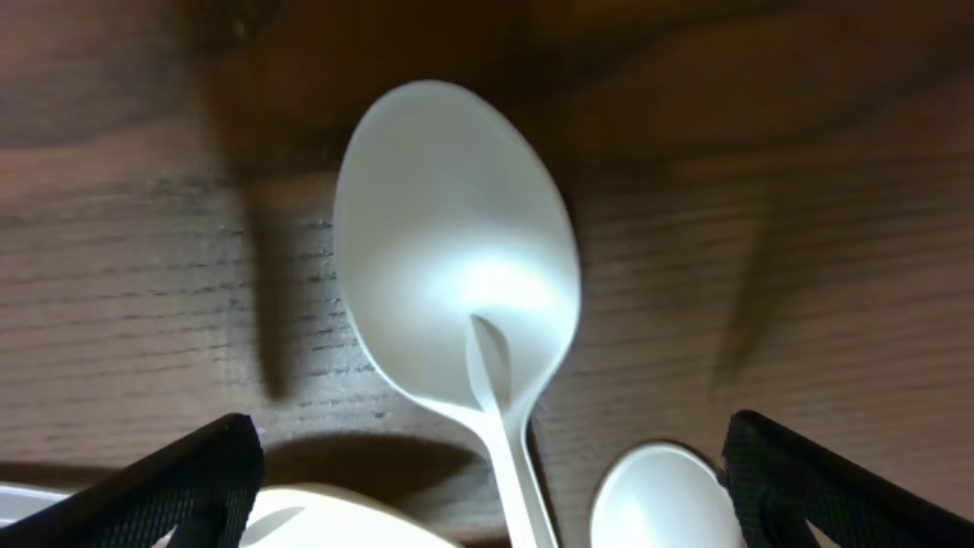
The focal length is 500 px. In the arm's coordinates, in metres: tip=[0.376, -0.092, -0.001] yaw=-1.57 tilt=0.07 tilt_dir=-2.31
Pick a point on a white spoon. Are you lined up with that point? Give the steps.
White spoon: at (458, 258)
Going straight down, the gripper lands at: (480, 437)
Error right in the picture ~ -0.004 m
Error up in the picture ~ 0.038 m
Picture right, in the arm's axes = (cos(yaw), sin(yaw)) = (cos(-1.57), sin(-1.57)) = (0.001, -1.000)
Picture up, in the arm's axes = (-sin(yaw), cos(yaw)) = (1.000, 0.001)
Move = error right * picture right + error up * picture up = -0.004 * (0.001, -1.000) + 0.038 * (1.000, 0.001) = (0.038, 0.004) m
Target = tip + move = (0.376, -0.092) + (0.038, 0.004) = (0.414, -0.088) m
Distance to move = sqrt(0.038**2 + 0.004**2) = 0.038 m
Lined up (within 0.02 m)? 0.038 >= 0.02, so no
